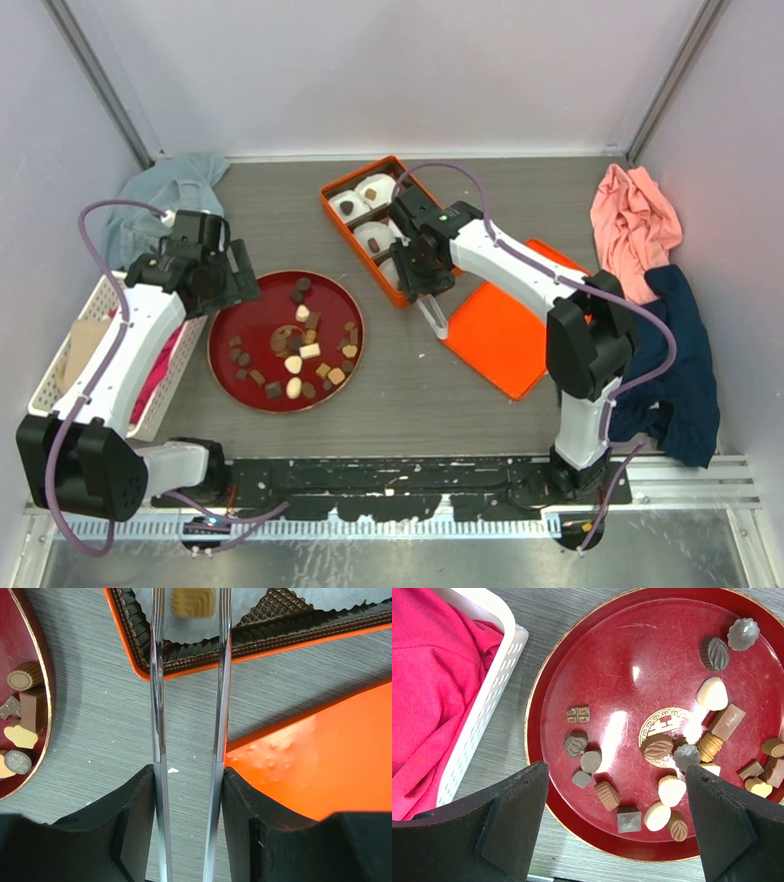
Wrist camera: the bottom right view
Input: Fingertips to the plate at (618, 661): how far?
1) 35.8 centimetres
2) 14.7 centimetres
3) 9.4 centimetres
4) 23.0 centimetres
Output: 2
